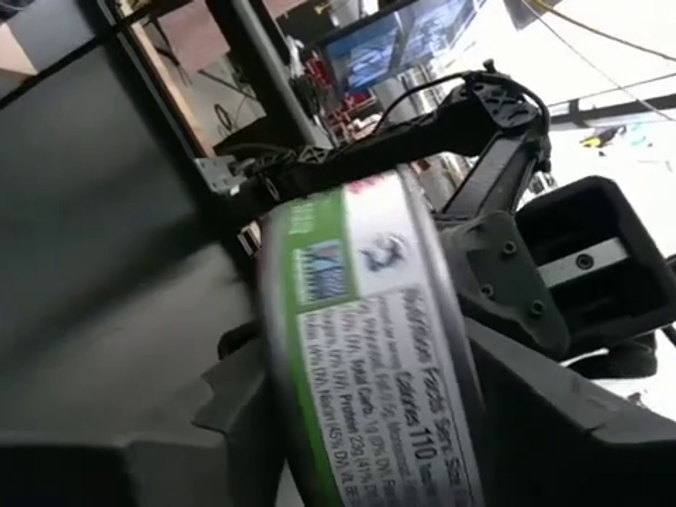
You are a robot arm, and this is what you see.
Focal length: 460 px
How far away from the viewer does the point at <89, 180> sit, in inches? approx. 16.1 in
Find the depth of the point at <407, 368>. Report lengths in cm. approx. 7.4 cm
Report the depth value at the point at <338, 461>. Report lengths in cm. approx. 7.3 cm
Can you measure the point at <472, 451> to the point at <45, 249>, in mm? approx. 334 mm
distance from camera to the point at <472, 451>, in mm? approx. 73 mm
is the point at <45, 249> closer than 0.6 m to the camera yes
